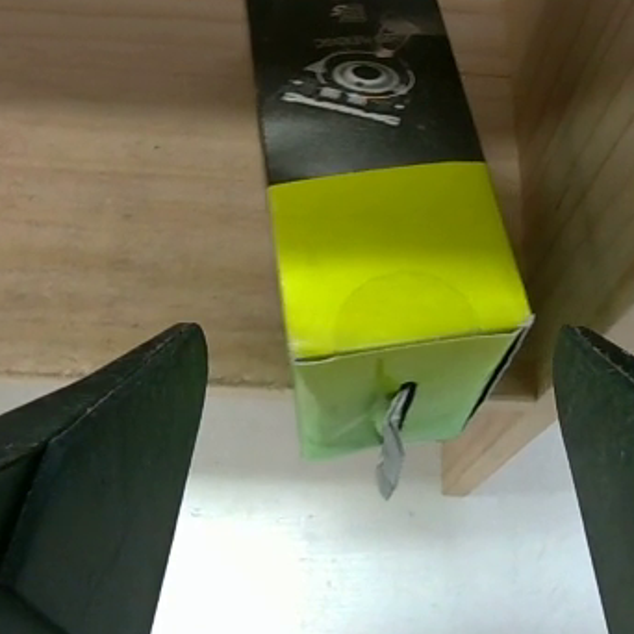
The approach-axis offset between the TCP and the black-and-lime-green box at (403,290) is 0.013 m.
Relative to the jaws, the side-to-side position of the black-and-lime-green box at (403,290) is 0.008 m right.
